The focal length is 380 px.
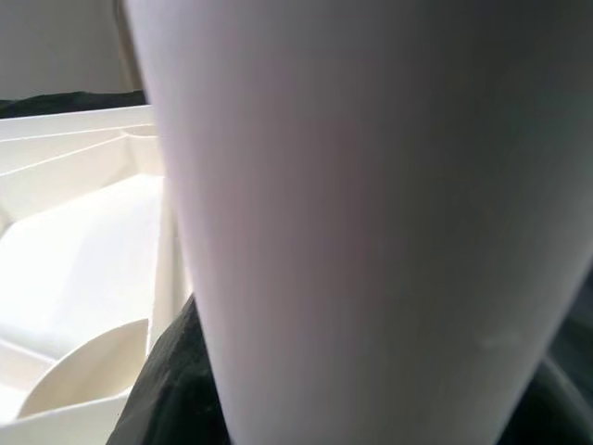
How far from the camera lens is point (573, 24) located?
40 mm

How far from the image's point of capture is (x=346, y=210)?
4.7 cm

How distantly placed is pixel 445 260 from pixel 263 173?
0.026 metres

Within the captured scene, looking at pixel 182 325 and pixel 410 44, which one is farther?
pixel 182 325

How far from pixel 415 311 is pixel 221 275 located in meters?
0.029

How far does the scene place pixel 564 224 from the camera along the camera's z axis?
54mm

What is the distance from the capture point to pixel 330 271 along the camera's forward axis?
0.051 meters

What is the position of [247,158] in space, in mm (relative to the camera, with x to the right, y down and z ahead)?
(-6, -8, 48)

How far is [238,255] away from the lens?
5.4 centimetres

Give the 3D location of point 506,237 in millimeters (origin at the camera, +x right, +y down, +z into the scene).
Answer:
(28, 3, 50)

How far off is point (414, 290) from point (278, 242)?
2.0cm

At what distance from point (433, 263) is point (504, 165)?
15 mm

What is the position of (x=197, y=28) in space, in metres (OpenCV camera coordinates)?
(-0.012, -0.023, 0.045)

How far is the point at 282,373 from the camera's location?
5.8cm

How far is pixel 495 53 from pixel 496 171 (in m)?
0.013

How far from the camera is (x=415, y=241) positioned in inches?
1.85

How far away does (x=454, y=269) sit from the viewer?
1.95 inches

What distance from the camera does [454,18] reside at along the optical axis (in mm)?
38

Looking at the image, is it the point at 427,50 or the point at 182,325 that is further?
the point at 182,325

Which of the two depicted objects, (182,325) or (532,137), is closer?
(532,137)
